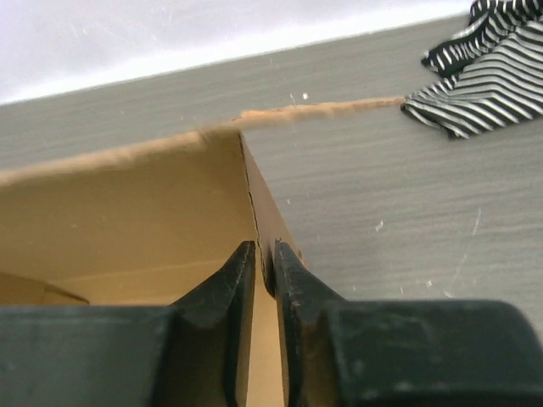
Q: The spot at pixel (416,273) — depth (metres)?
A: Somewhere near 0.314 m.
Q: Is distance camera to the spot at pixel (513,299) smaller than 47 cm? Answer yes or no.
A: yes
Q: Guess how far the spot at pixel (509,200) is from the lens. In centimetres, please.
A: Somewhere near 32.7 cm.
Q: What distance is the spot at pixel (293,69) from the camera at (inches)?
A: I'd estimate 18.9 in.
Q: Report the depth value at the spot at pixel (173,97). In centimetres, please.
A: Roughly 50.6 cm from the viewpoint.
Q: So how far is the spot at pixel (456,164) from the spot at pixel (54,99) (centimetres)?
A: 62.5 cm or so.
